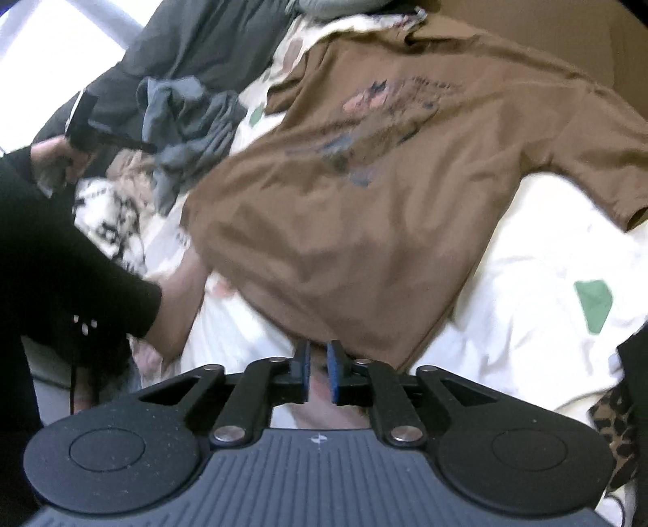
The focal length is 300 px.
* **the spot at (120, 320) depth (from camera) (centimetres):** 37.5
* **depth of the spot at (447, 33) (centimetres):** 40.0
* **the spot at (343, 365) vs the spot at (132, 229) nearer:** spot at (343, 365)
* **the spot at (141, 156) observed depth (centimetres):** 72.4
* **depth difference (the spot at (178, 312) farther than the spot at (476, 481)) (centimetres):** 41.1
